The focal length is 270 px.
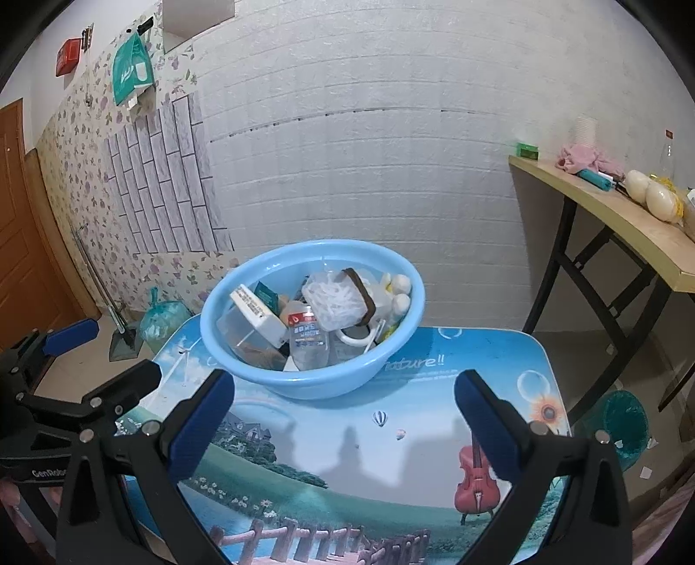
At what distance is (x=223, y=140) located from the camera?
0.656 metres

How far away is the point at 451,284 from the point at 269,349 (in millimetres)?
724

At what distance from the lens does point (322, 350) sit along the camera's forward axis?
24.8cm

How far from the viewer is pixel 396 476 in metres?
0.201

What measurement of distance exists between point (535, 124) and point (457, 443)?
30.52 inches

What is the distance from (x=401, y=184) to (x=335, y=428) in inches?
24.95

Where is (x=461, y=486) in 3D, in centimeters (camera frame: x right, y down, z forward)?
(10.7, 17.8, 18.0)

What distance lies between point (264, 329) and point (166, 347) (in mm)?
269

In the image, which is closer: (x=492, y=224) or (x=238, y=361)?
(x=238, y=361)

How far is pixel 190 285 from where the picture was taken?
1.055m

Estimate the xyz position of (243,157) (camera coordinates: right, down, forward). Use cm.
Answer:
(-30.7, -40.9, 68.8)

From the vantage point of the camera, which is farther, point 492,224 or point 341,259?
point 492,224

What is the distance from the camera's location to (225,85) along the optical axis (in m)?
0.544

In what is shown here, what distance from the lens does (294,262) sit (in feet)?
1.303

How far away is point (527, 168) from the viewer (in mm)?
464

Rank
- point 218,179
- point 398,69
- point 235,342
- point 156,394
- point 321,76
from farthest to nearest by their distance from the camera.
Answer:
point 218,179 > point 321,76 > point 398,69 > point 156,394 > point 235,342

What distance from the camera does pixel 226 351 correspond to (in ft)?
0.778
